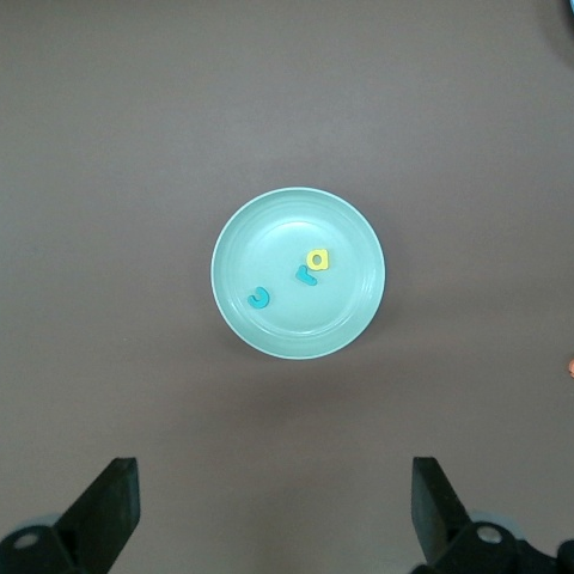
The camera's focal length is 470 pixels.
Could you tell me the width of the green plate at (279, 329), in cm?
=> 19.8
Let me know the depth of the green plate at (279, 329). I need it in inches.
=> 21.7
